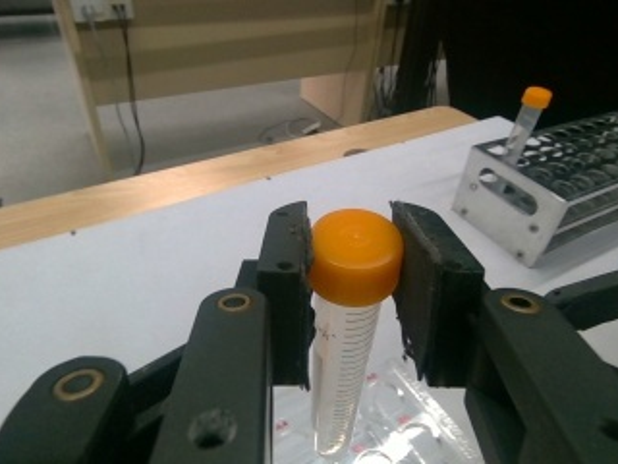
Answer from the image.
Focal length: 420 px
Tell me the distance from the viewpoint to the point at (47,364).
27.2 centimeters

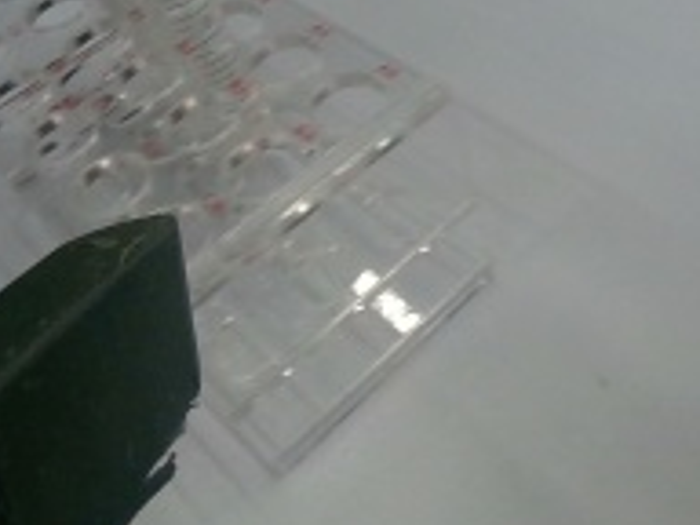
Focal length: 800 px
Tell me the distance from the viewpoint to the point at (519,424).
19.4 centimeters

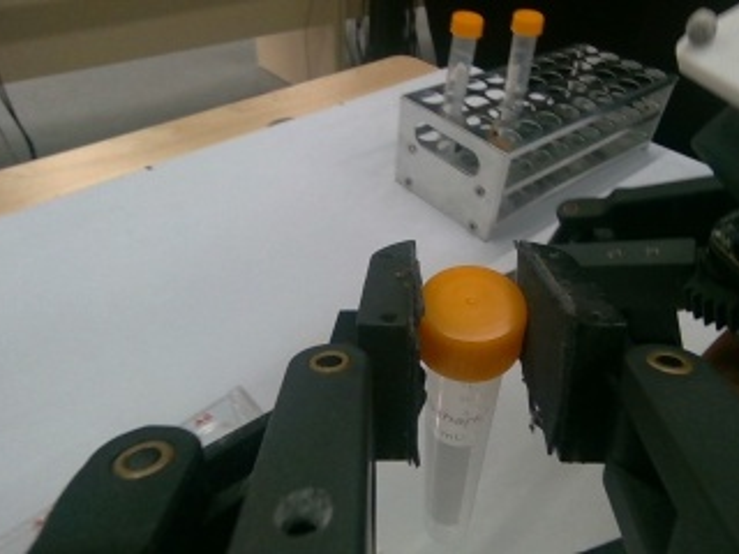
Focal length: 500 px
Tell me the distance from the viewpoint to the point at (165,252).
34.4 centimeters

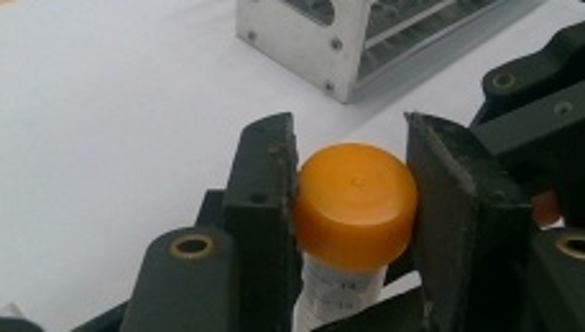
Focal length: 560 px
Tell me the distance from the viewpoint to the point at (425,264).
9.5 centimeters

